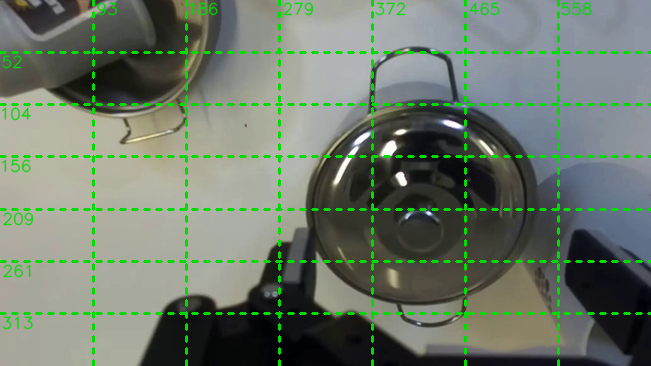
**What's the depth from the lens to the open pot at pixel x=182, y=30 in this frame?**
248mm

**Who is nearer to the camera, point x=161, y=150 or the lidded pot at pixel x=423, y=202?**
The lidded pot at pixel x=423, y=202

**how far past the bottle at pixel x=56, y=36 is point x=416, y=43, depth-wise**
34mm

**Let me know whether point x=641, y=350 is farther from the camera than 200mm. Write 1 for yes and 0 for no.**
0

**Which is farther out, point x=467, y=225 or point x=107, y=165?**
Point x=107, y=165

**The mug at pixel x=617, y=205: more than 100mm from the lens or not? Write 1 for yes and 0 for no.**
1

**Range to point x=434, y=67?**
238mm

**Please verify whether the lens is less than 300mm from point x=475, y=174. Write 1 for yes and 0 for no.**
1

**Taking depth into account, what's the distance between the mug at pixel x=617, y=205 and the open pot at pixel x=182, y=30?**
229mm

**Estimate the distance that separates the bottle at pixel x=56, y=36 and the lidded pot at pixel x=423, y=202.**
166mm

